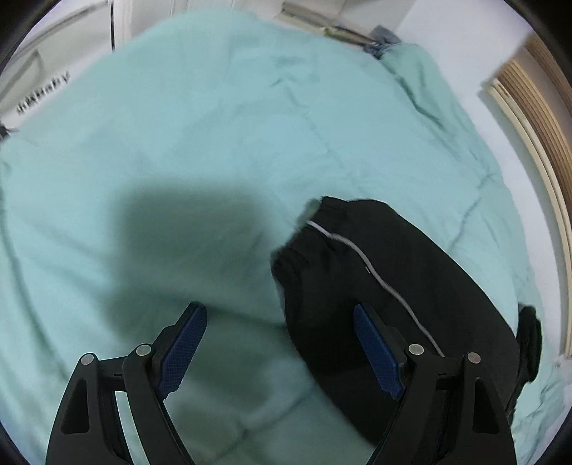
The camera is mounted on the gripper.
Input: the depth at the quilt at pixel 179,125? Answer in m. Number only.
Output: 0.143
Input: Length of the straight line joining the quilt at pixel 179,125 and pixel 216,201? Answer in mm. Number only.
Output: 74
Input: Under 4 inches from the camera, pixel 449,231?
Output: No.
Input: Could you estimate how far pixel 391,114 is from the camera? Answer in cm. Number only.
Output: 27.8
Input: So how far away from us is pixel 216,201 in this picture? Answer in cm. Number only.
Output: 14.6
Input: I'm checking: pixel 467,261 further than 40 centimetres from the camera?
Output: No.
